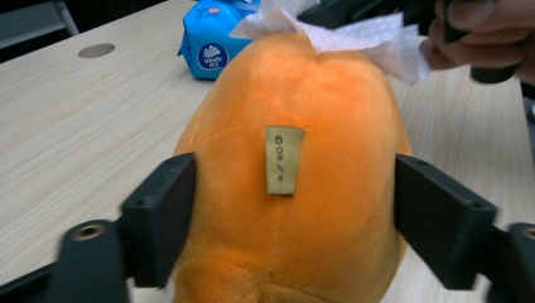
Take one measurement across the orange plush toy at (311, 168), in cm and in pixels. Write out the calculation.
Real span ≈ 6.1 cm
Endpoints: (198, 167), (392, 170)
Span in pixels = √((392 - 198)² + (170 - 167)²) = 194 px
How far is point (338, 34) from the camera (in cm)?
11.3
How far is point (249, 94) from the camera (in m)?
0.09
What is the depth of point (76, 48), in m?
0.40
